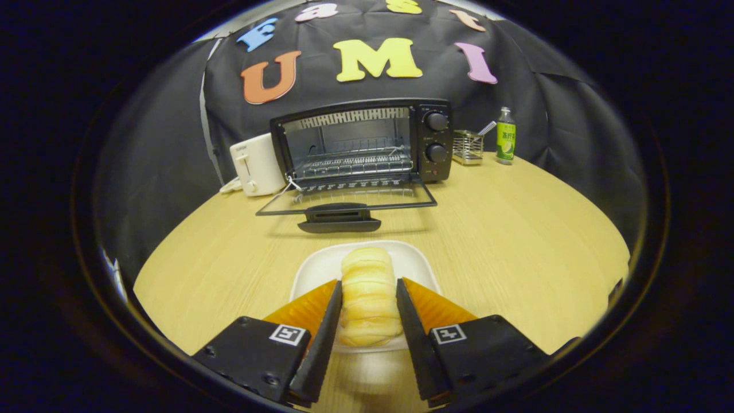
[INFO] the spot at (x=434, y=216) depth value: 29.2 centimetres.
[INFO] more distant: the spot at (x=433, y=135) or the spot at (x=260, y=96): The spot at (x=260, y=96).
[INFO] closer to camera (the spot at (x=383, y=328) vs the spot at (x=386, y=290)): The spot at (x=383, y=328).
